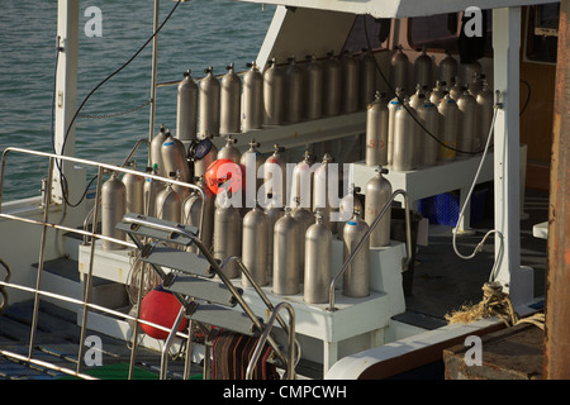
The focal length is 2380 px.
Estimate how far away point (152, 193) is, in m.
15.47
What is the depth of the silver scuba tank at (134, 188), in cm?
1566.4
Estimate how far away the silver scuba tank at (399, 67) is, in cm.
1979.7
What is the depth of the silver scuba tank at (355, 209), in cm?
1416.4
